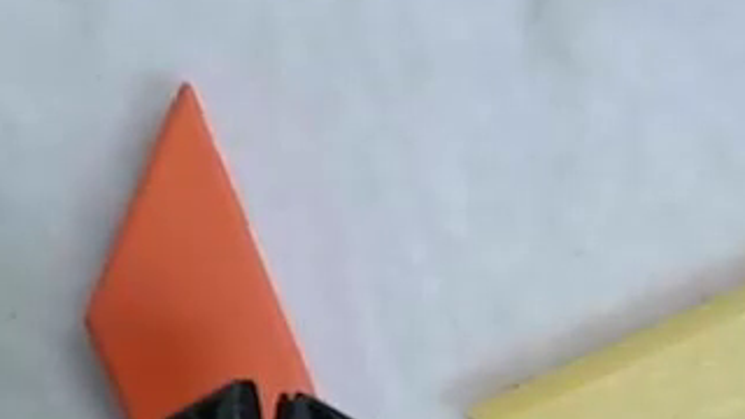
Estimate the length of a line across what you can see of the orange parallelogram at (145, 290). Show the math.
True size ~ 2.6 cm
Endpoints: (86, 314), (255, 247)
Size in pixels = sqrt((255 - 86)**2 + (314 - 247)**2) = 182 px
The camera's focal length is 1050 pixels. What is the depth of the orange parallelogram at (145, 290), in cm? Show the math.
Distance = focal length * true size / size in pixels = 1050 * 2.6 / 182 = 15.0 cm
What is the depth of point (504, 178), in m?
0.16
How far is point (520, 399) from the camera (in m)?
0.16
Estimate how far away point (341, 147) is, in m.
0.15
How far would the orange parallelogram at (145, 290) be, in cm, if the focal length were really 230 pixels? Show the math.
Distance = focal length * true size / size in pixels = 230 * 2.6 / 182 = 3.3 cm
